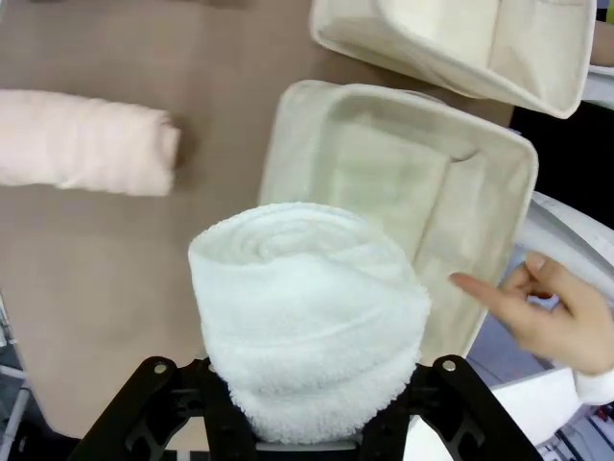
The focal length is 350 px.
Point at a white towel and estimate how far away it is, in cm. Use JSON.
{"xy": [314, 304], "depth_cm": 9.1}
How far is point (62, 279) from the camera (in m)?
0.316
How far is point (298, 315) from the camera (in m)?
0.090
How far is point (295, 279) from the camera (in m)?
0.093
